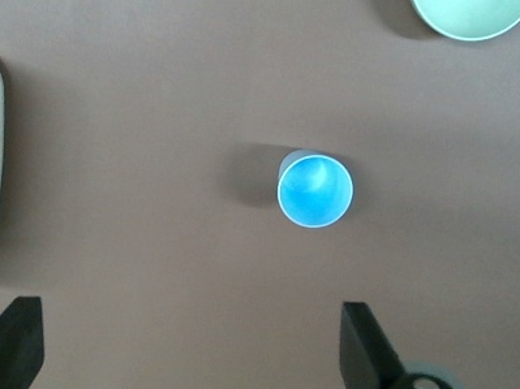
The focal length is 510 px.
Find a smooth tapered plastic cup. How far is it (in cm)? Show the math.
Location: (314, 184)
Endpoints: (278, 188), (352, 188)
Size in the image = 352 − 278 = 74 px
True size ≈ 8.4 cm
Distance = focal length × true size ÷ size in the image = 510 × 8.4 ÷ 74 = 57.9 cm
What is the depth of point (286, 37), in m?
0.57
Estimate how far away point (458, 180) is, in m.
0.60
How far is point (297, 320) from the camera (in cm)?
63.5
